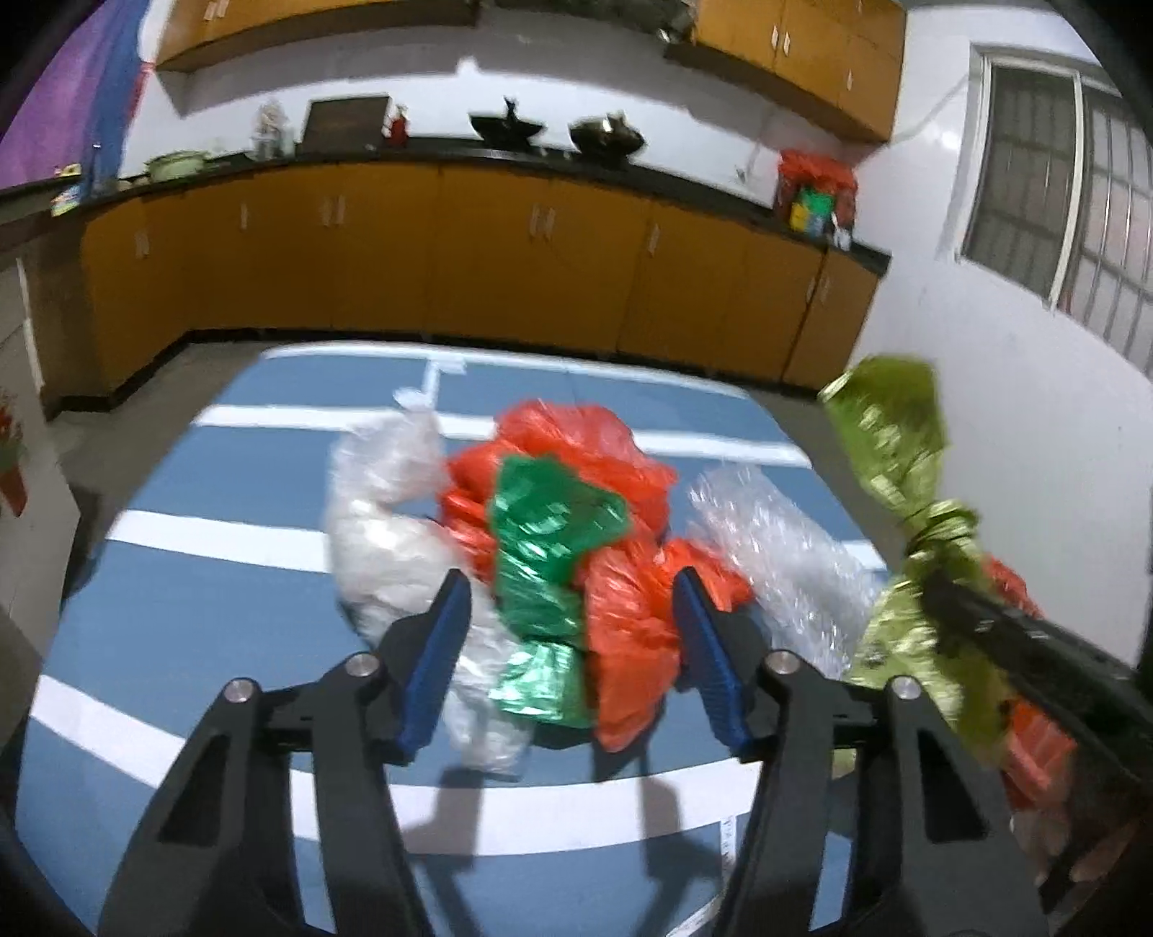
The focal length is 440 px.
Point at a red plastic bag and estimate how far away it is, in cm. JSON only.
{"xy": [590, 440], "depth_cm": 24.9}
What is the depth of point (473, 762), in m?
0.134
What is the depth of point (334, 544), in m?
0.174
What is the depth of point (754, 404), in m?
0.485
